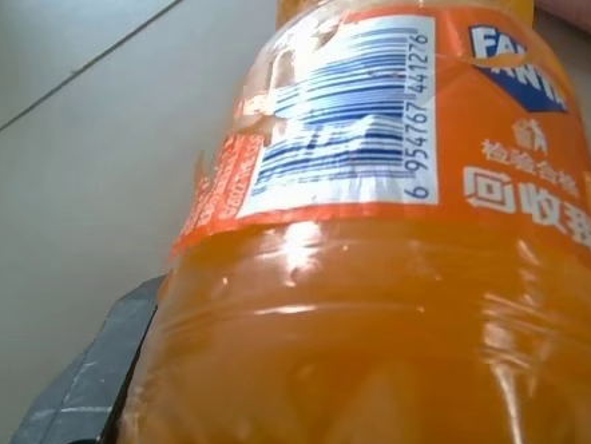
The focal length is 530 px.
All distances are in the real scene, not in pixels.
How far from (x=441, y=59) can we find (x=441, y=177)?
0.75 inches

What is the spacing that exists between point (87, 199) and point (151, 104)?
3.4cm

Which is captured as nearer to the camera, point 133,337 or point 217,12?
point 133,337

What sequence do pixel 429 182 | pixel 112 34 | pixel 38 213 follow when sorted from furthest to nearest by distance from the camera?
pixel 112 34
pixel 38 213
pixel 429 182

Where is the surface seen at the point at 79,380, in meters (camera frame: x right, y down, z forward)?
(-0.026, 0.019, 0.065)

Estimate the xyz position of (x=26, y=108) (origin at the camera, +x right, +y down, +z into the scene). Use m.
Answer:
(-0.071, -0.030, 0.145)

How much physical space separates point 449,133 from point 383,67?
0.044ft

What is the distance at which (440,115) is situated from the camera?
0.205 feet

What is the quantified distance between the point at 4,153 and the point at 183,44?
0.189 feet

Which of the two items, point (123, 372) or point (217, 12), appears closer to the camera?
point (123, 372)

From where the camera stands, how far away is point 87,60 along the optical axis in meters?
0.156

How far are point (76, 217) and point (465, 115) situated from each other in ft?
0.294

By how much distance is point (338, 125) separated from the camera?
0.064 meters

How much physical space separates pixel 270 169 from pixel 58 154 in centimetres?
8.9

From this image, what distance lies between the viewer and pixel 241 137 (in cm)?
7.2

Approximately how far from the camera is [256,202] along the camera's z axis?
0.201 feet

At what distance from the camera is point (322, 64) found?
0.236 ft

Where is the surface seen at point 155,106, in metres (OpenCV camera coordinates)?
(-0.036, -0.030, 0.142)

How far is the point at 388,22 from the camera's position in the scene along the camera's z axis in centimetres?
7.4

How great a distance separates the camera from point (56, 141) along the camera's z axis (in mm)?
136

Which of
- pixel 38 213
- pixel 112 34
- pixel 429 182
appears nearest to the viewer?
pixel 429 182

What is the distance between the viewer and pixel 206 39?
0.524ft

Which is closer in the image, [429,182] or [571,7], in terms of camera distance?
[429,182]
